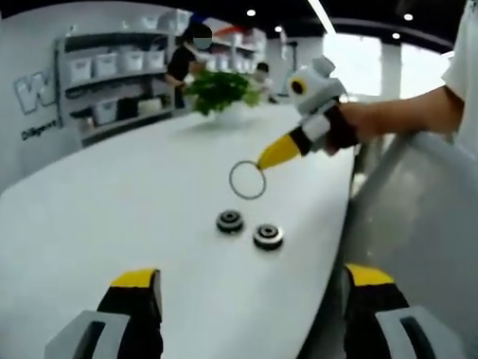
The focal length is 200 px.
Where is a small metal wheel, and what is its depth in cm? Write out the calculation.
Location: (269, 235)
Edge pixels: (253, 237), (282, 237)
Size in the image = 282 - 253 = 29 px
Actual size ≈ 4.1 cm
Distance from the camera = focal length × actual size / size in the image = 200 × 4.1 / 29 = 28.3 cm
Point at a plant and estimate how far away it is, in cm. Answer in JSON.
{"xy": [216, 90], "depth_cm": 83.7}
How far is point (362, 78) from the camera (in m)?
3.94
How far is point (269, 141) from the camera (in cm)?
72.6
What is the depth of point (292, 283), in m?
0.22
